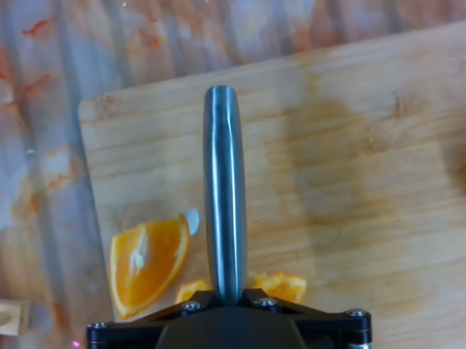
**How wide is the orange at pixel column 149, row 264 from the gripper's point of view?
a) 18 centimeters
b) 9 centimeters
c) 34 centimeters
d) 5 centimeters**
d) 5 centimeters

